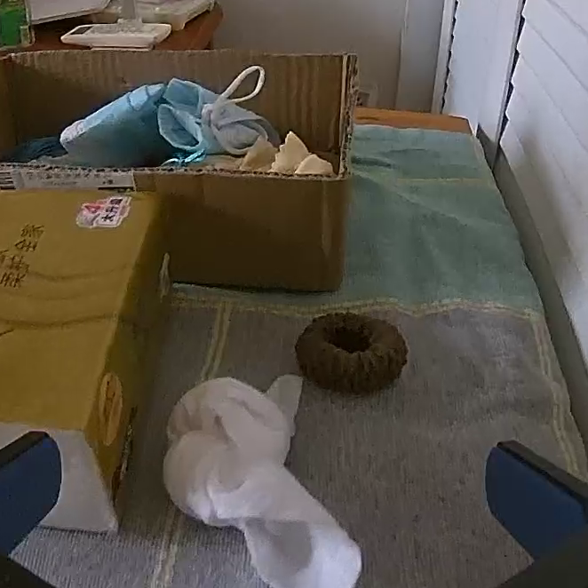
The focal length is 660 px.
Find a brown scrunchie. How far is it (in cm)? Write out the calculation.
Position in the image: (345, 352)
Endpoints: (296, 342), (405, 364)
Size in the image = √((405 - 296)² + (364 - 342)²) = 111 px
True size ≈ 4.3 cm
Distance from the camera = focal length · true size / size in the image = 660 · 4.3 / 111 = 25.6 cm
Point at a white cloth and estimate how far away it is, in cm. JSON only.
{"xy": [226, 432], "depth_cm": 21.1}
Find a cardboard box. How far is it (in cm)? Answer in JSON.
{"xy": [261, 231], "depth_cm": 28.7}
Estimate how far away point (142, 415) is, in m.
0.24
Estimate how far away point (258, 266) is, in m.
0.30
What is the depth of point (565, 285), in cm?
31.7
